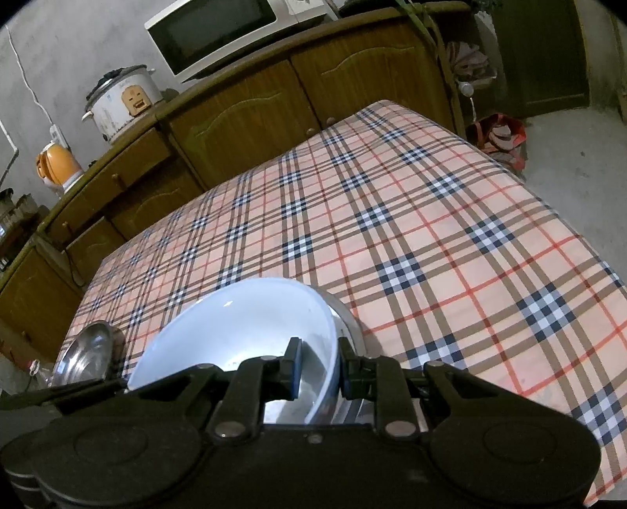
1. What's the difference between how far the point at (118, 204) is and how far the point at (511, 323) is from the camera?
62 cm behind.
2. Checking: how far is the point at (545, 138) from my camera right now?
Roughly 100 cm.
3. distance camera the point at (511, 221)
25 cm.
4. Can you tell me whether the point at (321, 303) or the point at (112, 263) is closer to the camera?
the point at (321, 303)
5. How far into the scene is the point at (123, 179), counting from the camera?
The point at (123, 179) sits about 73 cm away.
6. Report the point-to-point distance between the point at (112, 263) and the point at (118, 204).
Around 28 cm.
